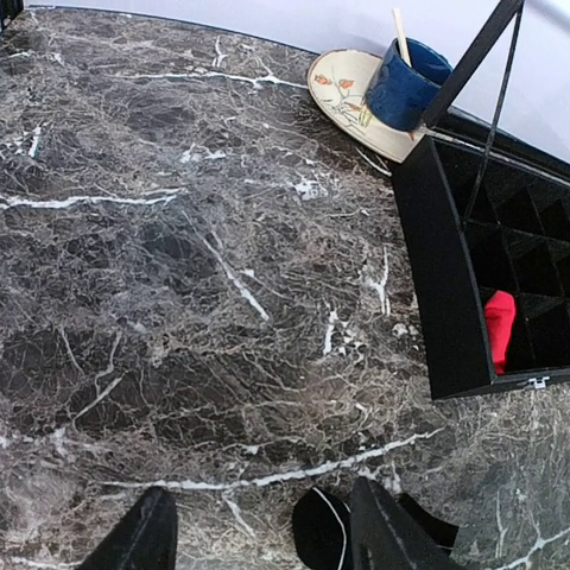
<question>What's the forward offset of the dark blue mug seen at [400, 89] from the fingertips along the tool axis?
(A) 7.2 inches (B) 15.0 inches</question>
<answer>B</answer>
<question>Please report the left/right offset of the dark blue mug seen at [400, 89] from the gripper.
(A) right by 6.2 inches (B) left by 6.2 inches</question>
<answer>A</answer>
